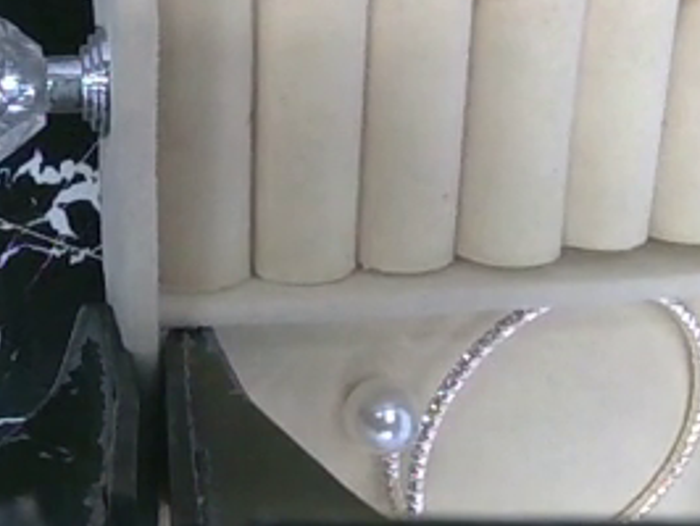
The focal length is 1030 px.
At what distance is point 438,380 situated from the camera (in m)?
0.21

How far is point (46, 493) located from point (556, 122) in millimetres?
142

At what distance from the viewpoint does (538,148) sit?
0.20 meters

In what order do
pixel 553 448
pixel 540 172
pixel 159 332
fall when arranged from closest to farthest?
pixel 159 332
pixel 540 172
pixel 553 448

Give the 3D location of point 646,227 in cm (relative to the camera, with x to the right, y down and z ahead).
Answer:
(5.8, -0.7, 21.8)

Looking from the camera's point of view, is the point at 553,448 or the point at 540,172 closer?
the point at 540,172

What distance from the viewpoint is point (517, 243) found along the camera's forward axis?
0.21 metres

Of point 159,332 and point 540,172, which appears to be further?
point 540,172

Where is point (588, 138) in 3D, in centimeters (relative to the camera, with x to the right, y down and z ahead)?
(4.5, -2.4, 20.7)

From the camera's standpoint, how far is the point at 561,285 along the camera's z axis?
206 millimetres

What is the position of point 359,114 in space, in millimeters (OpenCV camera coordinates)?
(1, -26, 182)

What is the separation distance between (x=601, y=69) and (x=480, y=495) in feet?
0.29

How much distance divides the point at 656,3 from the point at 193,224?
9.6cm

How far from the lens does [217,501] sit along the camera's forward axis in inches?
3.17

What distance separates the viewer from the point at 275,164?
0.18 meters

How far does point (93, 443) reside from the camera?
0.09 metres

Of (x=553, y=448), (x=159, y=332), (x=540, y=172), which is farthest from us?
(x=553, y=448)

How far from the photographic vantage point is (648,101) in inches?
8.12

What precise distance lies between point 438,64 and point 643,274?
62mm

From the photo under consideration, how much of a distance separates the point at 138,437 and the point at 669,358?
157 mm

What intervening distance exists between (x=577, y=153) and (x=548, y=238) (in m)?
0.02

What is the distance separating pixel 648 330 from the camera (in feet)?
0.74
